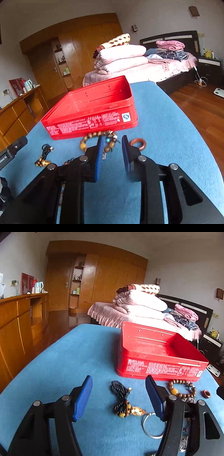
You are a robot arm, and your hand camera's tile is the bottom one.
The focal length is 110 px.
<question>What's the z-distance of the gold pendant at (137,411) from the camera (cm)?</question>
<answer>From the viewpoint of this photo, the gold pendant at (137,411) is 14.0 cm away.</answer>
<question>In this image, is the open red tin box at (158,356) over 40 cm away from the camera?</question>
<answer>no</answer>
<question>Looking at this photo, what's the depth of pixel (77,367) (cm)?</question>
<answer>Seen from the camera, pixel (77,367) lies at a depth of 23.0 cm.</answer>
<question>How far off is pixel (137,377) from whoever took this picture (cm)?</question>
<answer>Pixel (137,377) appears at a camera distance of 21.8 cm.</answer>
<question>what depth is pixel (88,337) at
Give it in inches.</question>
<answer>Along the camera's viewing axis, pixel (88,337) is 15.0 in out.</answer>
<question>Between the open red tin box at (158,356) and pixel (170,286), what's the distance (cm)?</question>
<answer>Measured in 3D, the distance from the open red tin box at (158,356) to pixel (170,286) is 330.1 cm.</answer>
